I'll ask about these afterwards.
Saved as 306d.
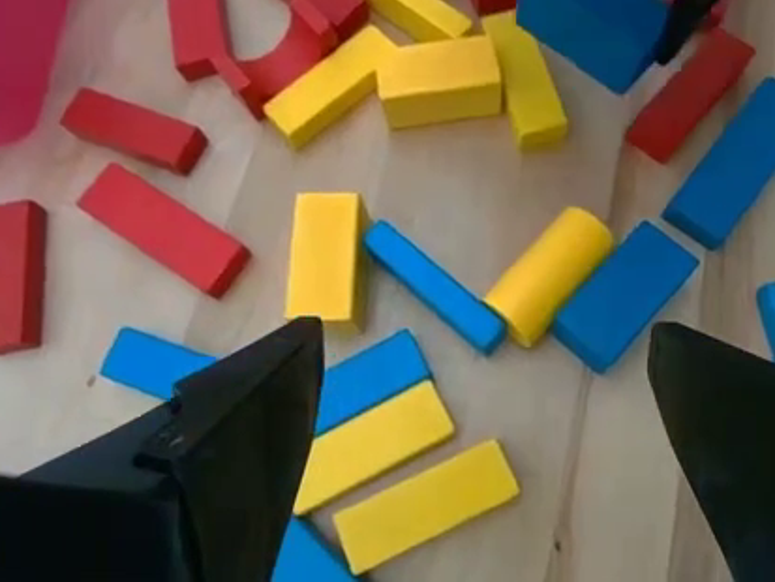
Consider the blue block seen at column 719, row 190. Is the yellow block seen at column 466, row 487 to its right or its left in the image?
Left

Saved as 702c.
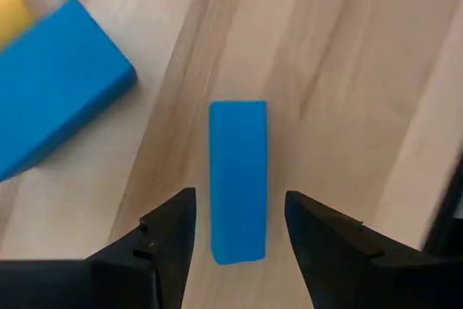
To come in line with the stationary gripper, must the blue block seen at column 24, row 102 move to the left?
No

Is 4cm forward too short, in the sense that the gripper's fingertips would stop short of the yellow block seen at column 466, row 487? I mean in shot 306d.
Yes

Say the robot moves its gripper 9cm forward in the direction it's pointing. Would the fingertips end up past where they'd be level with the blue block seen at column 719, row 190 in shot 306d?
No

